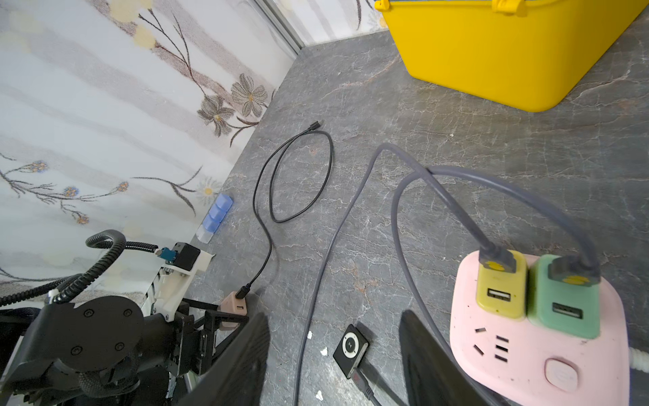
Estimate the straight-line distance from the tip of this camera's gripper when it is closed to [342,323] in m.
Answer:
0.211

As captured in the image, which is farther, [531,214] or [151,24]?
[151,24]

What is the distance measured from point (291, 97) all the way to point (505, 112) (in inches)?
18.58

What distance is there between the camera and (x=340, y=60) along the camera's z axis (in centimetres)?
51.8

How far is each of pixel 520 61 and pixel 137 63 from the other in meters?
0.690

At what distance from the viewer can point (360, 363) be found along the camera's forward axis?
25.3 cm

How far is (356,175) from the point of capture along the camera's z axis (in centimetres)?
35.9

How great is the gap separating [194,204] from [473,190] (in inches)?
26.95

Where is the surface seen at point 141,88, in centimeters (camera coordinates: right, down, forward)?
(-43.1, -23.3, 52.3)

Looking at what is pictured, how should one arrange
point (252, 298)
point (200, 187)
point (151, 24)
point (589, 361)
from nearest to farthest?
point (589, 361) → point (252, 298) → point (151, 24) → point (200, 187)

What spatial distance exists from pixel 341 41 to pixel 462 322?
1.895 feet

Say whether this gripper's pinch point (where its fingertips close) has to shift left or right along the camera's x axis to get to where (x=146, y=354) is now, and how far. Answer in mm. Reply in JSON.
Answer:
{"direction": "left", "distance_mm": 209}

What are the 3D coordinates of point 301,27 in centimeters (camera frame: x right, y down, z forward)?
(-7.7, -43.7, 63.0)

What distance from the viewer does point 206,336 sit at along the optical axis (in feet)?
0.943

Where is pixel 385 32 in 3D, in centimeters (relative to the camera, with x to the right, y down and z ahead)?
(11.1, -30.5, 45.5)

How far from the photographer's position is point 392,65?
405 mm

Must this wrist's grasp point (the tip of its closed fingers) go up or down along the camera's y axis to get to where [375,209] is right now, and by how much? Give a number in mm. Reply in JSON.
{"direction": "up", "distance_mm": 35}

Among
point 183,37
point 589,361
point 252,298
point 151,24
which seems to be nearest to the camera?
point 589,361

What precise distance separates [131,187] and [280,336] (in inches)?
20.47

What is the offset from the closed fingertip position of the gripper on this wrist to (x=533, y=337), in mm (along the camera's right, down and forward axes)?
(144, 42, 66)

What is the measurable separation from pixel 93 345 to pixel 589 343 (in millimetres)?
375

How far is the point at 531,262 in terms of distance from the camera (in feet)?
0.520

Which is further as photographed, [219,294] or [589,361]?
[219,294]

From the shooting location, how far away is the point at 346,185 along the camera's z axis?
36.4 centimetres

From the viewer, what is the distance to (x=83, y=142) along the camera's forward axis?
19.23 inches

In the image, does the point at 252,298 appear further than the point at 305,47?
No

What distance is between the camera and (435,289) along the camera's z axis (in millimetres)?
236
